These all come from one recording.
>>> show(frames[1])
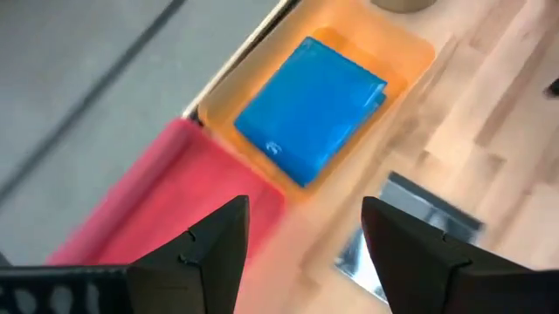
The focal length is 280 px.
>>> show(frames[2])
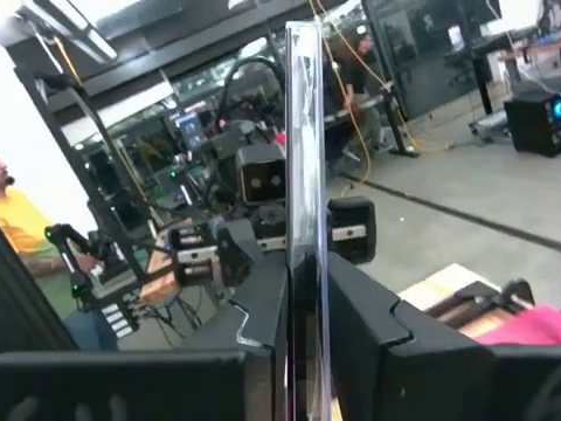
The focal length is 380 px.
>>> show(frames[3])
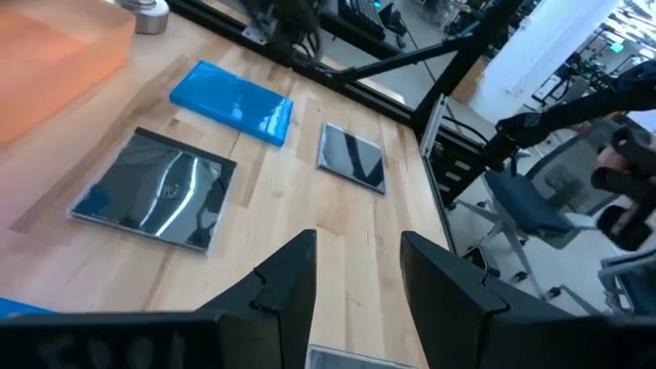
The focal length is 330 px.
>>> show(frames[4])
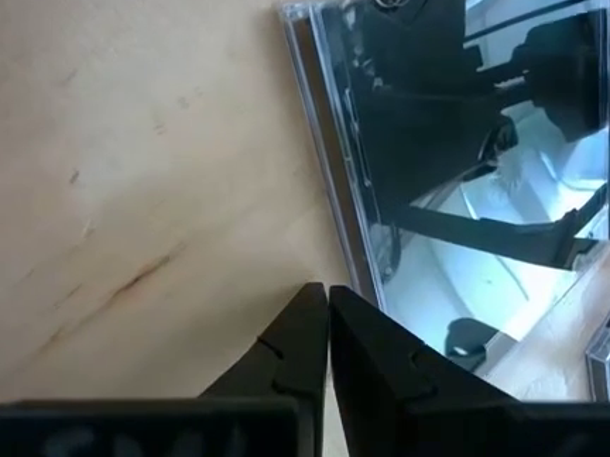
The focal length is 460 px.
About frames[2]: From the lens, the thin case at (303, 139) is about 0.100 m away.
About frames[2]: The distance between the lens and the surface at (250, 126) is 0.388 m.
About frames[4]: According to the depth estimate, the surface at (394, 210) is 0.113 m from the camera.
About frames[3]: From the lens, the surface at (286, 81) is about 0.552 m away.
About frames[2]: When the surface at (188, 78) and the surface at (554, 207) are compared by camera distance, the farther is the surface at (188, 78).
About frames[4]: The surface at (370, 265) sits 0.112 m from the camera.
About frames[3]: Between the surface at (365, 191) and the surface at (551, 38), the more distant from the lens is the surface at (551, 38).
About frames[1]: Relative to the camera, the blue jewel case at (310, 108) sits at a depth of 0.384 m.
